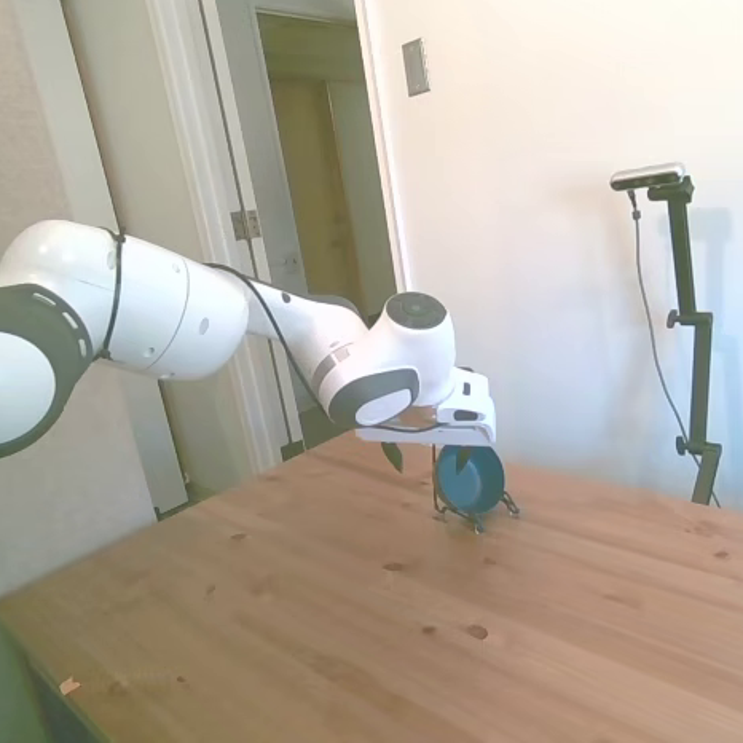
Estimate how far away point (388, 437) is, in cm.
88.3
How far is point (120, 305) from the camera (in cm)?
47.3
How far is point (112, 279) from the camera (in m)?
0.469
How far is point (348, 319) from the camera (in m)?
0.757
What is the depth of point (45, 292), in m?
0.419
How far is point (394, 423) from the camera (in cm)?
86.1
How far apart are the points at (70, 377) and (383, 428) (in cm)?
48.8
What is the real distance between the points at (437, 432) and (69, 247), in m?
0.521
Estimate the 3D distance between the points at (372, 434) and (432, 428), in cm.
8.9
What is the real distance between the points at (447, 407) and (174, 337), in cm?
37.0
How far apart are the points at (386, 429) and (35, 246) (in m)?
0.503
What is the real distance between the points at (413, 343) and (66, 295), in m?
0.346
